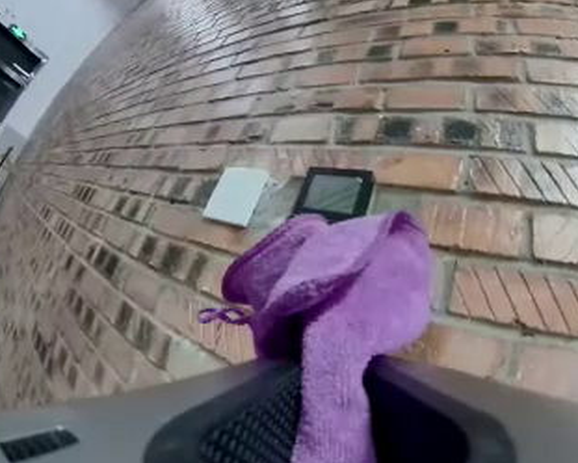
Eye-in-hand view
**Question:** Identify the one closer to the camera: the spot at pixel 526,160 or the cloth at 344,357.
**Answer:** The cloth at 344,357, it seems.

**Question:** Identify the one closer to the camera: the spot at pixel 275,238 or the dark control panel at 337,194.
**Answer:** The spot at pixel 275,238, it seems.

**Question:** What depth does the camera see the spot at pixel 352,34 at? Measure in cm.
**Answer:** Its depth is about 46.4cm.

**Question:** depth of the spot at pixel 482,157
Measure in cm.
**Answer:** 25.7cm or so.

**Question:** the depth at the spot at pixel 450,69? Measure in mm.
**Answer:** 321mm from the camera.

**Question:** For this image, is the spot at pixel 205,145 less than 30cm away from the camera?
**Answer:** no

